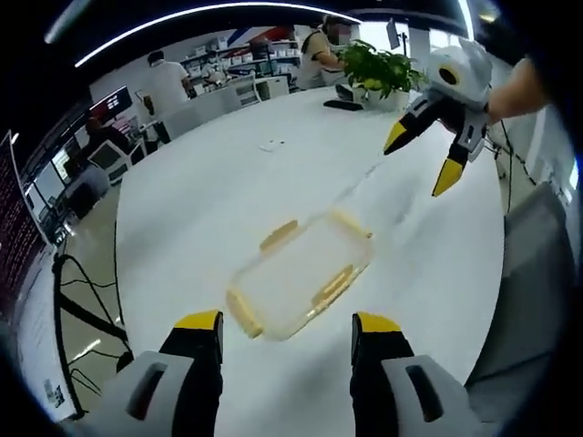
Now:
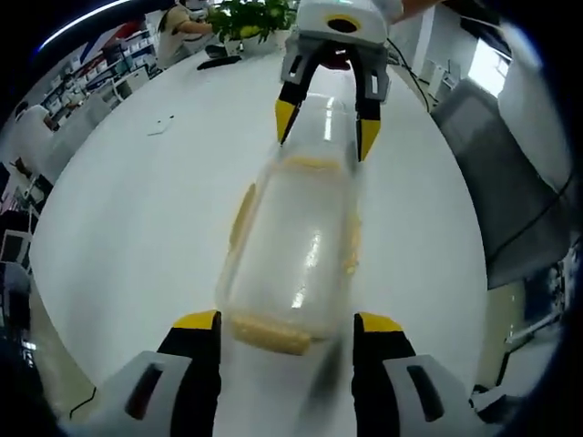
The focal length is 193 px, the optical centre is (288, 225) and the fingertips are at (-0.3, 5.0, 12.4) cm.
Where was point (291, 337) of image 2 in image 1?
[251, 320]
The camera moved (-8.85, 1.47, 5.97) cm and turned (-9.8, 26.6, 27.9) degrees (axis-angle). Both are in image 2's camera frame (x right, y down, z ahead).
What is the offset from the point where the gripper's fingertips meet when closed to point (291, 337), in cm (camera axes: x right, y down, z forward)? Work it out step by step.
Same point in image 1: (251, 320)
Lens distortion: noticeable, but triangulation still works here
With the camera's turn undone = (251, 320) rotated by (9.8, -26.6, -27.9) degrees = (203, 322)
Disparity in x = 203 − 291 = -88 px
Pixels from centre = 203 − 288 = -85 px
Depth = (focal length × move right − pixels from centre × move ahead) ÷ disparity = (193 × (-8.85) − (-85) × 5.97) ÷ (-88) = (-1708.05 − (-507.45)) ÷ (-88) = -1200.6 ÷ (-88) = 13.6 cm
Right of the camera ≈ 0.3 cm
Down from the camera ≈ 8.9 cm
From the fingertips = (right, down, depth) − fingertips = (0.3, 8.9, 13.6) − (-0.3, 5.0, 12.4) = (0.6, 3.9, 1.2) cm
If I closed now, would that point be between the fingertips? no
